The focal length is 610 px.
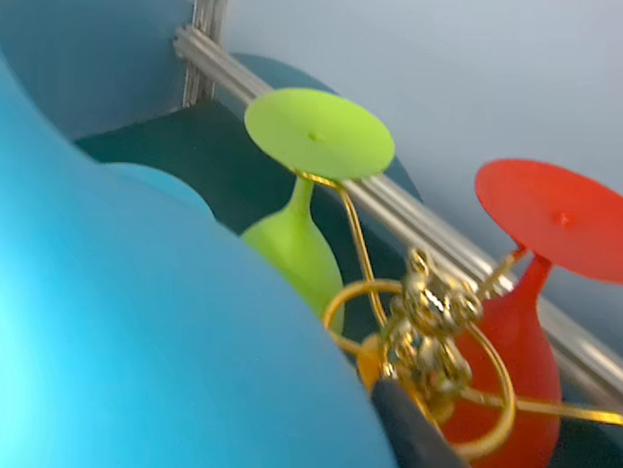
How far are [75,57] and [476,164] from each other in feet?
1.54

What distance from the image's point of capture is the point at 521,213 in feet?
1.07

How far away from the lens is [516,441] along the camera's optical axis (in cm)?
36.9

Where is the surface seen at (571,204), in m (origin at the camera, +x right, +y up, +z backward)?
(0.114, 0.018, -0.339)

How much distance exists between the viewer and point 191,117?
0.86m

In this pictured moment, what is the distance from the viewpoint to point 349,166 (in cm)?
32.1

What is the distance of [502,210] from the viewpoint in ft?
1.06

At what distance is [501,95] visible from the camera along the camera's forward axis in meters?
0.61

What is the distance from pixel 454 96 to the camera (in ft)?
2.11

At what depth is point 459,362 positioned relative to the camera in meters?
0.25

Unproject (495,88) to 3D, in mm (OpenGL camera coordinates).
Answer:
(159, 128, -611)

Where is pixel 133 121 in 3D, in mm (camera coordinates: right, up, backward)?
(-253, 148, -855)

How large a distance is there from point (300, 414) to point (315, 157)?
0.845 ft

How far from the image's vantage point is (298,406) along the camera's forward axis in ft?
0.23
